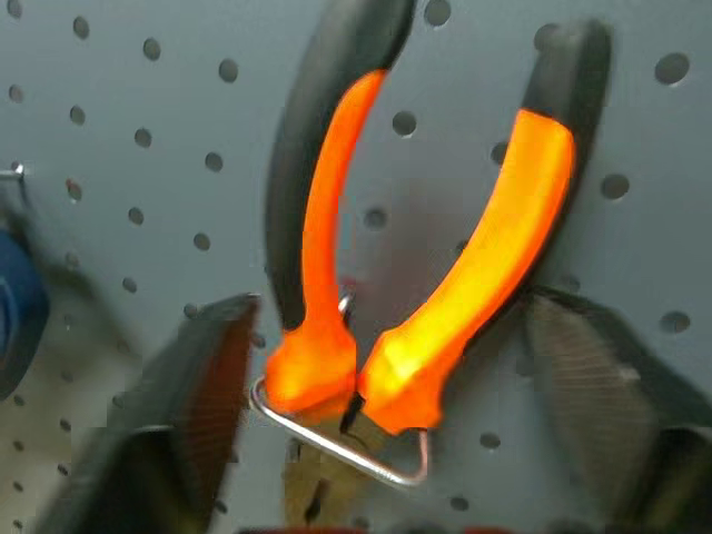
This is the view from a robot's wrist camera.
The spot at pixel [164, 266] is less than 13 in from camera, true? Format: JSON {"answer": true}
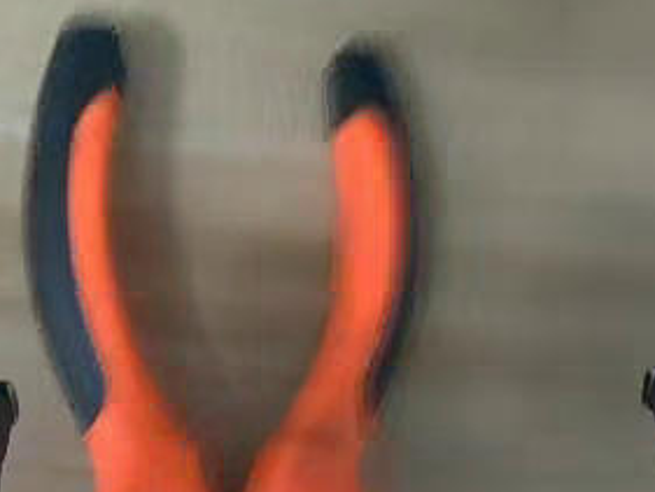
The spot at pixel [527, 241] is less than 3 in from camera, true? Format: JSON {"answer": false}
